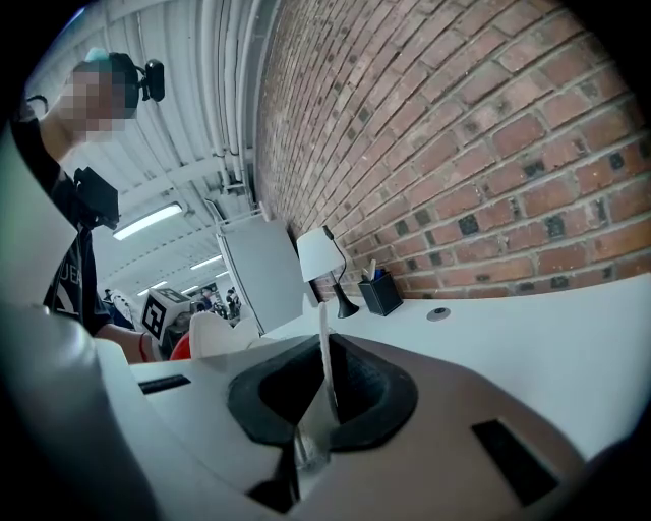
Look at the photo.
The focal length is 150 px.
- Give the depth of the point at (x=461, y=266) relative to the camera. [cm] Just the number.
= 31.1
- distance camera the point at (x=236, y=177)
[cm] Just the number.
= 174.1
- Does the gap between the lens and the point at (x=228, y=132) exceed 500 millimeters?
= yep
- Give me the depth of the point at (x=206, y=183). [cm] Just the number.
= 196.8
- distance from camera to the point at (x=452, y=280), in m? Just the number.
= 0.343
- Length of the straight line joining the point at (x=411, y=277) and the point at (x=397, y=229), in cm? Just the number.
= 16.3
